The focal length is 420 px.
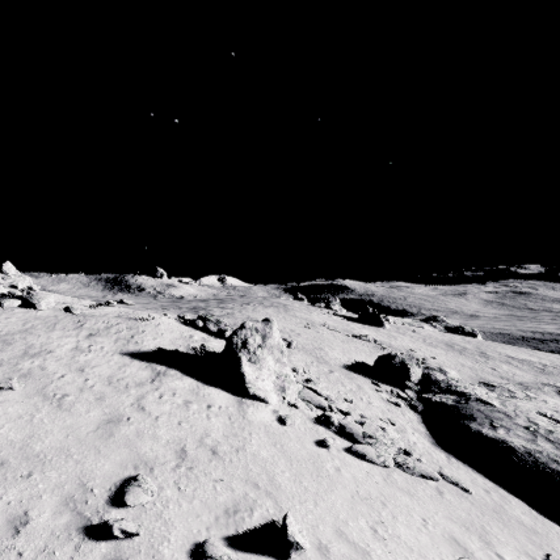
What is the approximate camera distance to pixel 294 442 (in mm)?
13618

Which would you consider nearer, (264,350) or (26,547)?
(26,547)

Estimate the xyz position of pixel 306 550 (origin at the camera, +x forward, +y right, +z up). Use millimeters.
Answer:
(8438, 542, -5668)

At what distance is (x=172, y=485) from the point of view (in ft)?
31.2

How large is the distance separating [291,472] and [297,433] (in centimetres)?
283

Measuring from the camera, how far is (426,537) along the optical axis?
10.5 m

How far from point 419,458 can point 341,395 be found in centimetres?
565

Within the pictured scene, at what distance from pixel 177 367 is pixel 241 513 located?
8.26 metres

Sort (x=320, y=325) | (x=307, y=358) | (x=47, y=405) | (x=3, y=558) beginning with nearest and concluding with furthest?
(x=3, y=558), (x=47, y=405), (x=307, y=358), (x=320, y=325)

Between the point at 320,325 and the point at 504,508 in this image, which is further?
the point at 320,325

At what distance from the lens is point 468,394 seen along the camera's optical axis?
24884mm

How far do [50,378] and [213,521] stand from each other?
25.1 feet

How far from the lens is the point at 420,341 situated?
5319 centimetres

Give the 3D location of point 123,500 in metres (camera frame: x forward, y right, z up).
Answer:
(8.43, -3.22, -4.60)

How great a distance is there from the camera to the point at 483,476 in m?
16.4

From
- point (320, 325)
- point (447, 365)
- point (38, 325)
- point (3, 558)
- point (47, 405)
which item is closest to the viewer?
point (3, 558)

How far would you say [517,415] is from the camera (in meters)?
21.1

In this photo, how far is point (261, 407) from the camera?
1556cm

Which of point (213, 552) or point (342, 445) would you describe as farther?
point (342, 445)

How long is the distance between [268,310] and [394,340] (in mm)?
15426

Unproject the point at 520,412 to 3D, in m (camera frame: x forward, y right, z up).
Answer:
(21.56, 12.52, -7.07)

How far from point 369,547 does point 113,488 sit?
5.92 metres

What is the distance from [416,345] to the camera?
161ft
